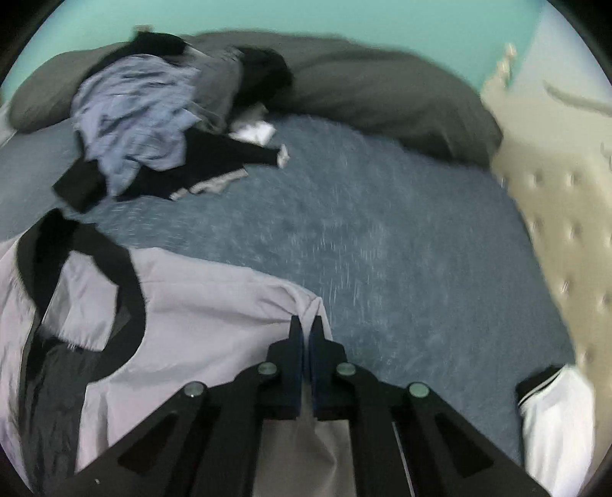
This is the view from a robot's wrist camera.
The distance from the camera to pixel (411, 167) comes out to 39 centimetres.
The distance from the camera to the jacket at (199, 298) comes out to 14 centimetres.
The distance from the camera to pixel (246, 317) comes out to 14 centimetres.
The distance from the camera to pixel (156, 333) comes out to 14 centimetres.
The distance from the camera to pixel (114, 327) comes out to 13 centimetres.
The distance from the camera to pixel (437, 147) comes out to 46 centimetres.
